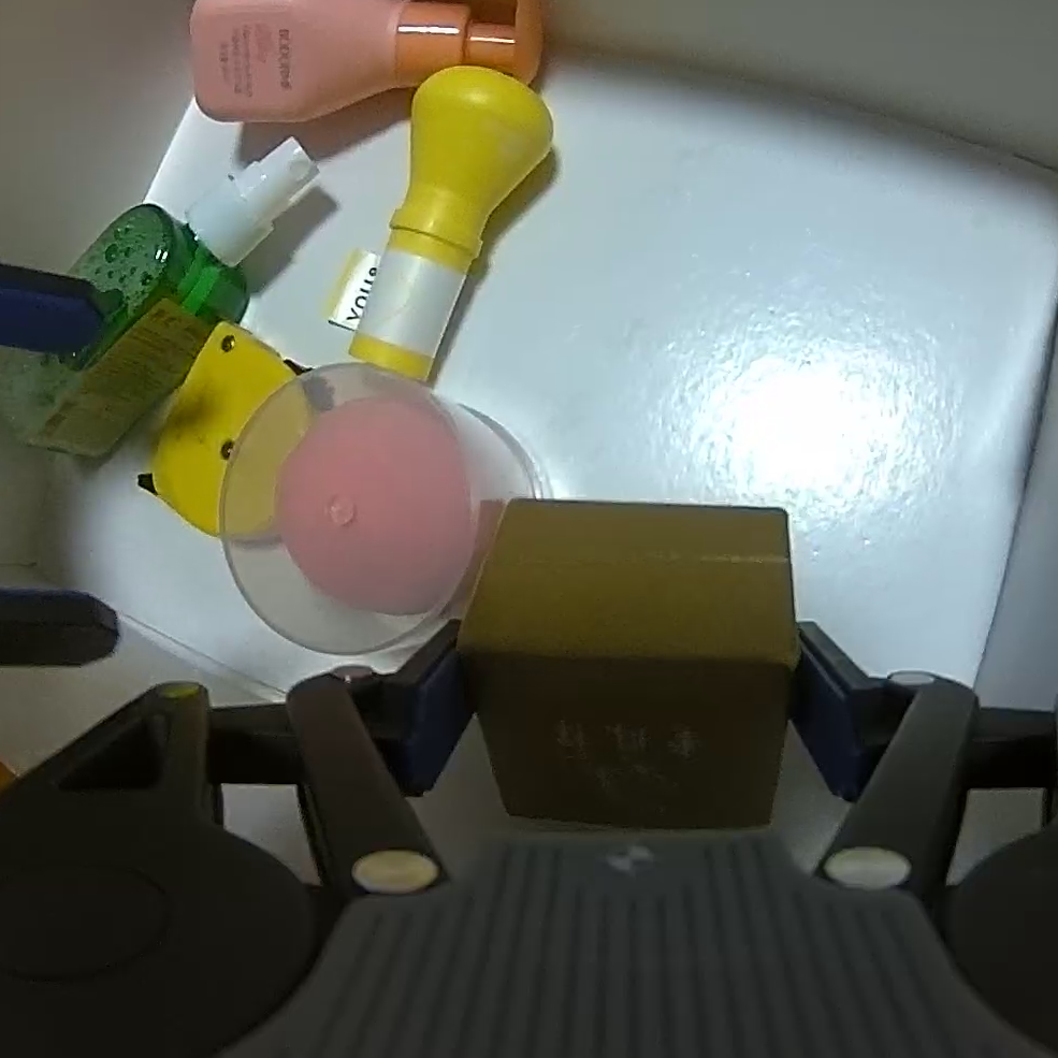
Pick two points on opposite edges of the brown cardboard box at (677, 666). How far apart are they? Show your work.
True span ≈ 5.1 cm
Edge pixels: (464, 661), (794, 670)
Apparent span = √((794 − 464)² + (670 − 661)²) = 330 px
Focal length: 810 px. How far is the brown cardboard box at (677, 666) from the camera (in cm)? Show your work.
Distance from the camera = focal length × true span / apparent span = 810 × 5.1 / 330 = 12.5 cm
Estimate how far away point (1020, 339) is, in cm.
19.8
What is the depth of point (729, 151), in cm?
21.1
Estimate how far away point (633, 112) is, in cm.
21.4
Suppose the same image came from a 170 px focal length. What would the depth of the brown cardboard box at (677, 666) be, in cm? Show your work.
Distance from the camera = focal length × true span / apparent span = 170 × 5.1 / 330 = 2.6 cm
